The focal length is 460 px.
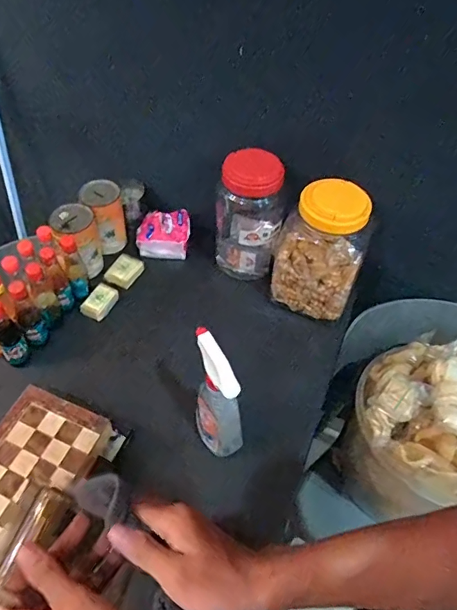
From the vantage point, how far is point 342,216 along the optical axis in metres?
0.728

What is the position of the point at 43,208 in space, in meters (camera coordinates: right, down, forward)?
(-0.547, -0.287, 1.326)

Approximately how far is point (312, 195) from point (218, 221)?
0.731ft

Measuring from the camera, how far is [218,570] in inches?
14.52

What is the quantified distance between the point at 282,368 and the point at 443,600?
68.8 centimetres

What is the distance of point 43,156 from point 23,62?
25.7 centimetres

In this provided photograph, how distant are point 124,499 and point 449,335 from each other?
0.793 metres

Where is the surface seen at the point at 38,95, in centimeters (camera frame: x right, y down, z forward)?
(-45.3, -49.9, 104.9)

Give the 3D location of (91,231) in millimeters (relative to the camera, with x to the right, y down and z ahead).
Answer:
(-269, -145, 887)

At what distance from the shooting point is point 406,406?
2.401ft

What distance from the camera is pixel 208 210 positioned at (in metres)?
1.011

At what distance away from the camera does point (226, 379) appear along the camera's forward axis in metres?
0.599

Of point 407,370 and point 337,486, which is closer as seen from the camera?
point 407,370

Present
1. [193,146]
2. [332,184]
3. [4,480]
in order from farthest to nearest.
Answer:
1. [193,146]
2. [332,184]
3. [4,480]

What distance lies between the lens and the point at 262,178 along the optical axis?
0.792 metres

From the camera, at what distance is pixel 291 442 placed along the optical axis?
1049 millimetres

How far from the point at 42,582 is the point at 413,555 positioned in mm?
291

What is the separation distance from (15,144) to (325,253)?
890 millimetres

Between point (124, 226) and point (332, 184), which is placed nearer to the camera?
point (332, 184)

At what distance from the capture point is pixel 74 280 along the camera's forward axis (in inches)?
34.02

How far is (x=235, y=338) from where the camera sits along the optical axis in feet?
3.523

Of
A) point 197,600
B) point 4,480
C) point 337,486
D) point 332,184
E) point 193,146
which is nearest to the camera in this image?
point 197,600

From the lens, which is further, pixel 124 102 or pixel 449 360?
pixel 124 102
